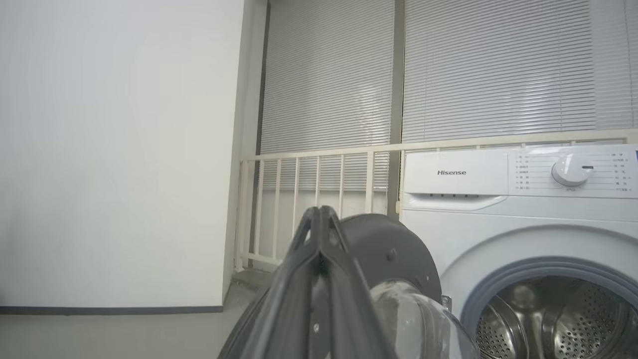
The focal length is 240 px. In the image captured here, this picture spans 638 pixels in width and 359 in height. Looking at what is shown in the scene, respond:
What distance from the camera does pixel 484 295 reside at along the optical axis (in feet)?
1.62

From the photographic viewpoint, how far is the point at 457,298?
20.45 inches

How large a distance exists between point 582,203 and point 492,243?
163 mm

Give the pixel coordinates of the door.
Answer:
(394, 249)

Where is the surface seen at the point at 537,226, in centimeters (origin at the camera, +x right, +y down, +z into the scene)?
(40.3, 6.3, 44.7)

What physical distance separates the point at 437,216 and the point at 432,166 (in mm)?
116

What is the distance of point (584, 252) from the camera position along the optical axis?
417 mm

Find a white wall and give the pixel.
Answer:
[115, 150]

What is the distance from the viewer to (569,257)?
1.404ft

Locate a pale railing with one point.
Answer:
(319,170)

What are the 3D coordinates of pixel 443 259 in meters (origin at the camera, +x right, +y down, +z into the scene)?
(0.261, 0.142, 0.521)

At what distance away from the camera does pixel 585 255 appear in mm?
416

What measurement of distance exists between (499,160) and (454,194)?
4.33 inches

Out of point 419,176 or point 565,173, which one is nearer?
point 565,173

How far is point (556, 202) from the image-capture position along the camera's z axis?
1.422ft

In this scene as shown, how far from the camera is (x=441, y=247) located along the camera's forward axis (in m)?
0.53

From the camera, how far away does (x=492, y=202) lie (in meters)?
0.49

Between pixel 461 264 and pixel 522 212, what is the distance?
0.16 meters
